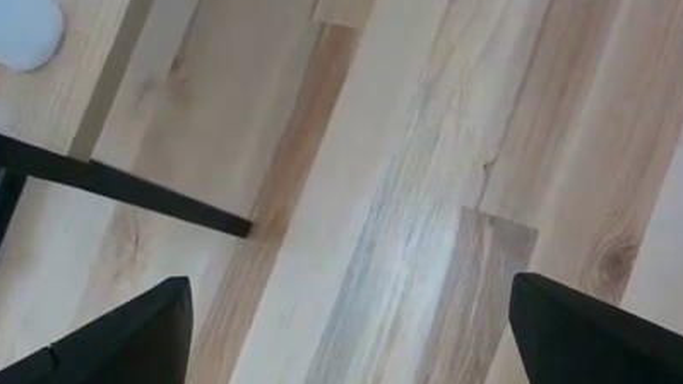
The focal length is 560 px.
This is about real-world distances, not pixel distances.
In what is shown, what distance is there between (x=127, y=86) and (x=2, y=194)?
12.9 centimetres

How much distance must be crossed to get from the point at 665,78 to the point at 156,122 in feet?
0.999

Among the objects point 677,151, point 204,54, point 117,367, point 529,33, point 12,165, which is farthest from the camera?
point 204,54

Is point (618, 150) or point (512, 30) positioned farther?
point (512, 30)

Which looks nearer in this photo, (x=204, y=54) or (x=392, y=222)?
(x=392, y=222)

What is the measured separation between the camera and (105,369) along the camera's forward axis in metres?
0.067

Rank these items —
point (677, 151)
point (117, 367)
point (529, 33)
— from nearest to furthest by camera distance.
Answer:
point (117, 367)
point (677, 151)
point (529, 33)

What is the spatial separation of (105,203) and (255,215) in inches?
4.83

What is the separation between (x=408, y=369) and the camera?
29.3cm

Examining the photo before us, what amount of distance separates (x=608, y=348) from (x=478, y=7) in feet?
0.903

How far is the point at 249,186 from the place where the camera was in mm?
348

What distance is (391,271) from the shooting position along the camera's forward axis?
307 millimetres

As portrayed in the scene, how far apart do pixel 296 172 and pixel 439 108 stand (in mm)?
91

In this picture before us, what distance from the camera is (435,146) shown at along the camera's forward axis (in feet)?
1.026

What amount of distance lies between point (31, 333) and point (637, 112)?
40.8 cm

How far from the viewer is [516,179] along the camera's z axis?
29.5 centimetres

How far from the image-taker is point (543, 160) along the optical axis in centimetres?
29.3

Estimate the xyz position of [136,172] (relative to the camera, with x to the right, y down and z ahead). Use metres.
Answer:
(-0.145, -0.014, 0.380)

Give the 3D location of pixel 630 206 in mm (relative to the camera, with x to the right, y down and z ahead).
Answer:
(138, 7, 275)

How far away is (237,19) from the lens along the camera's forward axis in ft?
1.236

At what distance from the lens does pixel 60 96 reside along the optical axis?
212 mm

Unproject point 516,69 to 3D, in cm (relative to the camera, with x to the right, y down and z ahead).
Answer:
(9.3, -6.6, 30.7)

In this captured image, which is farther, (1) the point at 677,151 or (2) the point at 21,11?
(1) the point at 677,151
